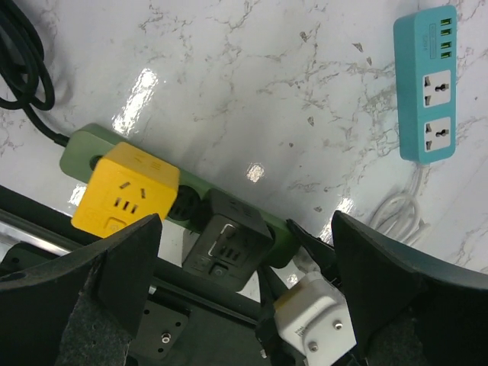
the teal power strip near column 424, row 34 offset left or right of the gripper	right: 17.7 centimeters
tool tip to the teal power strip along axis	22.0 centimeters
